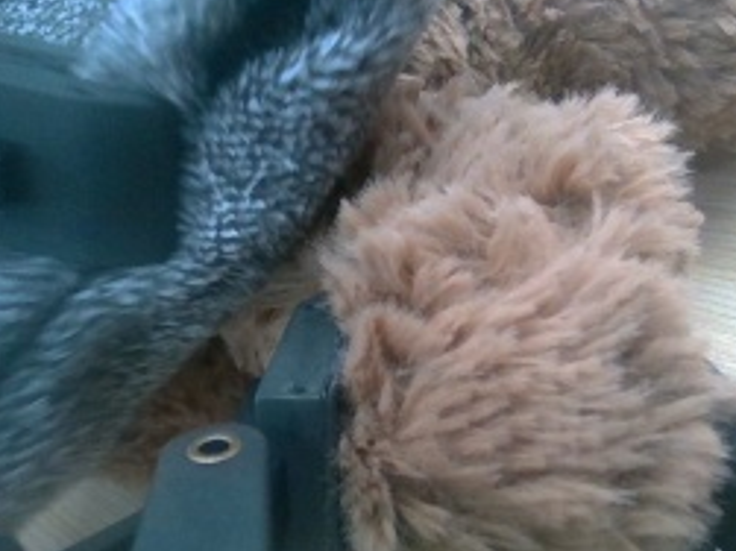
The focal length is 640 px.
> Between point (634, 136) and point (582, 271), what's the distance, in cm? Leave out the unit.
2.4
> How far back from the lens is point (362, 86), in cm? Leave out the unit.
10.6
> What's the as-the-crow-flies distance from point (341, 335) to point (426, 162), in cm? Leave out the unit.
2.8
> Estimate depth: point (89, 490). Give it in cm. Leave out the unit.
20.2
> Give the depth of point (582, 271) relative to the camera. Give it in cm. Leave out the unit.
7.4
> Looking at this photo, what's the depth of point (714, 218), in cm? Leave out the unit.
17.5
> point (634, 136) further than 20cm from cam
No.
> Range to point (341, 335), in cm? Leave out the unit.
8.2
